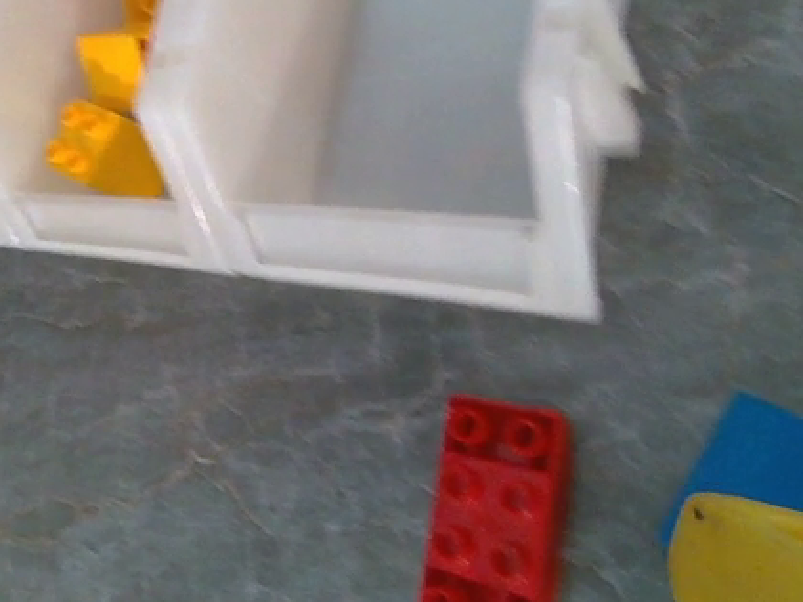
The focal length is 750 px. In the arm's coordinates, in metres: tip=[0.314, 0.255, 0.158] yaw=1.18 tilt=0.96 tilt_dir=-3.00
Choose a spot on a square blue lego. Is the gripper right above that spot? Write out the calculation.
Square blue lego: at (769, 455)
Going straight down, the gripper lands at: (599, 515)
Gap right in the image ≈ 0.044 m
Gap up in the image ≈ 0.013 m
Image right, in the arm's axes = (cos(yaw), sin(yaw)) = (cos(1.18), sin(1.18)) = (0.381, 0.925)
Image up, in the arm's axes = (-sin(yaw), cos(yaw)) = (-0.925, 0.381)
Move = gap right · image right + gap up · image up = 0.044 · (0.381, 0.925) + 0.013 · (-0.925, 0.381) = (0.005, 0.046) m
Target = tip + move = (0.314, 0.255) + (0.005, 0.046) = (0.319, 0.301) m
Distance to move = √(0.005² + 0.046²) = 0.046 m
Lined up (within 0.02 m)? 0.046 ≥ 0.02, so no
